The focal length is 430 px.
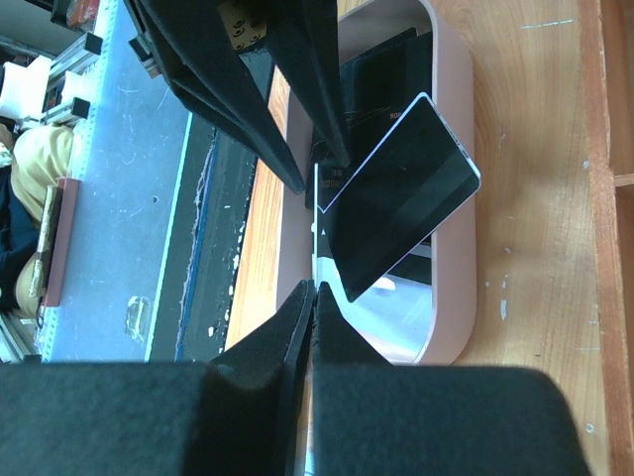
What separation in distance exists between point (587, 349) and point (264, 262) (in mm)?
214

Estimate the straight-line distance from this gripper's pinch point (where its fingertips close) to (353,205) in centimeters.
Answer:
7.7

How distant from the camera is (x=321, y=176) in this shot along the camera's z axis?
0.242 meters

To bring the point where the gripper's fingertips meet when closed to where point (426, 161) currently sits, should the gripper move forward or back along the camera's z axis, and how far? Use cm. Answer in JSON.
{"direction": "forward", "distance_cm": 2.5}

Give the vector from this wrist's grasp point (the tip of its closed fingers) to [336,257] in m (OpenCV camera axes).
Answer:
(0.011, -0.009, 0.075)

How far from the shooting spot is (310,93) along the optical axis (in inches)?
7.65

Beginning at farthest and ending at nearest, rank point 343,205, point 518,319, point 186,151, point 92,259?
point 92,259 → point 186,151 → point 343,205 → point 518,319

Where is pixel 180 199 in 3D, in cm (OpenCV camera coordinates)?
(-13.4, -3.8, 42.4)

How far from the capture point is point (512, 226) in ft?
0.623

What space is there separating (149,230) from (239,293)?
187 millimetres

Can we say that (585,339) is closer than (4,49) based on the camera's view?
Yes

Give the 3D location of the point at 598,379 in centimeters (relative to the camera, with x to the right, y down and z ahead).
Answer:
(10.8, 5.4, 15.8)

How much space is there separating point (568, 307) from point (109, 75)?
0.708 m

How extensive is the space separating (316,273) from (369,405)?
0.210m

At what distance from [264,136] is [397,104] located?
0.226 feet

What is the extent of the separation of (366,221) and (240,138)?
0.246 feet

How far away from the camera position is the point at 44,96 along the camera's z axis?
0.901 meters

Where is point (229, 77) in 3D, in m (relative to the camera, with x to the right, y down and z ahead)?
(-0.033, -0.061, 0.162)

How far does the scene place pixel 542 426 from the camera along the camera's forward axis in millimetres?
30

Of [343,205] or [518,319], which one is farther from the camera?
[343,205]

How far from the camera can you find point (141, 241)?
1.574 feet

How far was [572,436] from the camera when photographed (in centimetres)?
3.0

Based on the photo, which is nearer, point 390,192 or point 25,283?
point 390,192

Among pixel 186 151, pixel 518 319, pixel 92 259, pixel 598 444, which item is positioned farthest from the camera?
pixel 92 259

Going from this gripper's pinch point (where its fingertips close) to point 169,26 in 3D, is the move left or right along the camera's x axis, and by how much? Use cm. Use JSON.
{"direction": "left", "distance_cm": 4.6}

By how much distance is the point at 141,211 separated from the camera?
0.492 m

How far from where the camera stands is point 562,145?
7.05 inches
